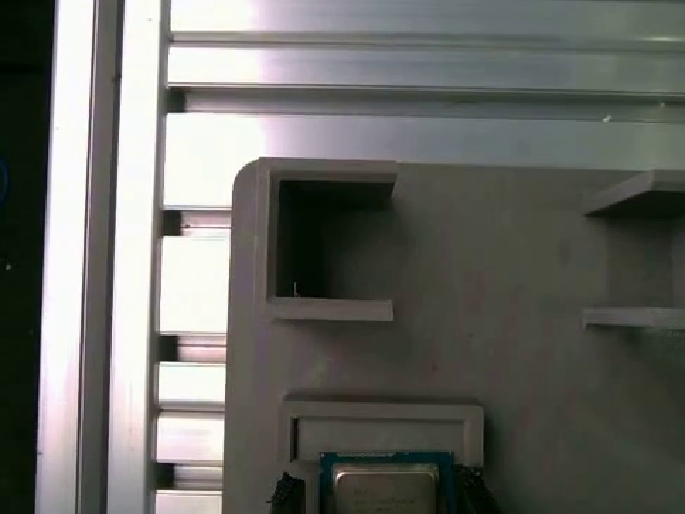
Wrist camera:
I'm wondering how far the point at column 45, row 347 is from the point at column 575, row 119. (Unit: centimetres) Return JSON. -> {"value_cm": 18.4}
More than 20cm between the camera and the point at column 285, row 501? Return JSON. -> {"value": false}
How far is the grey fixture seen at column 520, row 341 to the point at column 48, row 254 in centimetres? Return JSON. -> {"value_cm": 15.1}
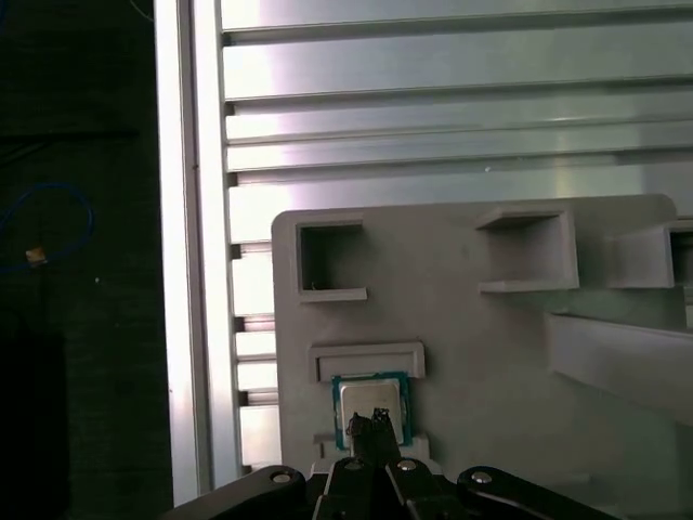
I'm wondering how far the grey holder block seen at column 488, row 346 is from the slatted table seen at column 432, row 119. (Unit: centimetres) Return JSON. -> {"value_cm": 12.7}
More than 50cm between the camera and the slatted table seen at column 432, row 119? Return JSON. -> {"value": false}
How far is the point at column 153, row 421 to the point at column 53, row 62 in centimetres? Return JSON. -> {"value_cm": 97.8}
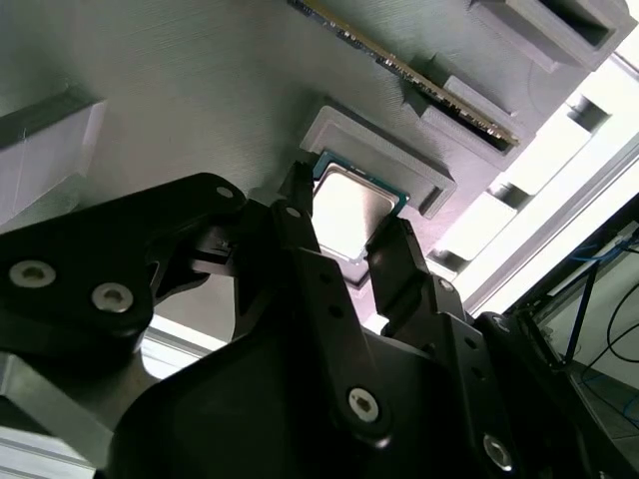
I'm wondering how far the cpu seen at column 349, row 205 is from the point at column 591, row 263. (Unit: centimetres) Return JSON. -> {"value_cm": 101.1}
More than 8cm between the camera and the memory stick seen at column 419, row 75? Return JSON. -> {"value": true}
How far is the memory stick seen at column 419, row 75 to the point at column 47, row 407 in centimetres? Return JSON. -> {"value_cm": 11.5}
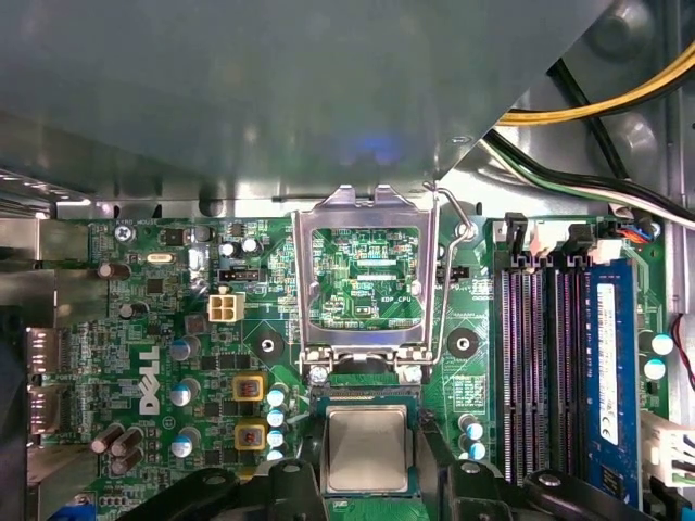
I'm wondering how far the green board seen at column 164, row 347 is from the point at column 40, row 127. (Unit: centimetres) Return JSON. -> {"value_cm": 9.7}
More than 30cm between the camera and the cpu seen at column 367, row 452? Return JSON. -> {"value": false}
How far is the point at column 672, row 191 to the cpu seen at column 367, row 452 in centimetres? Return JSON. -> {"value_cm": 16.3}
